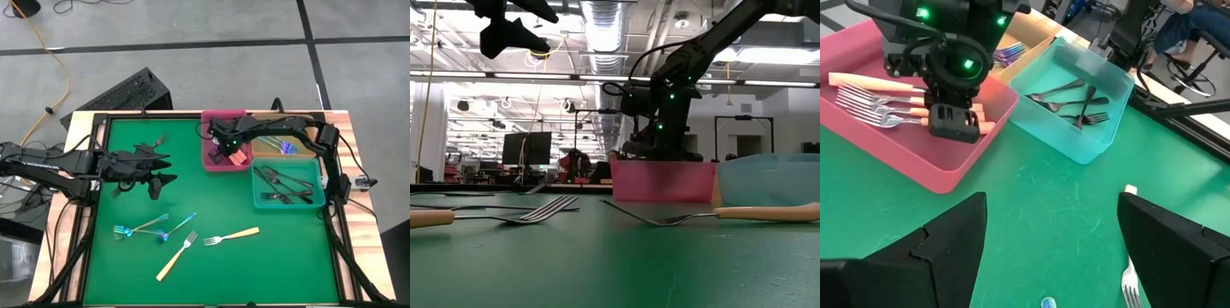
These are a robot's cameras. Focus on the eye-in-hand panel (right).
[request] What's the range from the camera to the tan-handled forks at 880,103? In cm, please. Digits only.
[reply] 39.8
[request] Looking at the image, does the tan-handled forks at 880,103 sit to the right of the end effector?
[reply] no
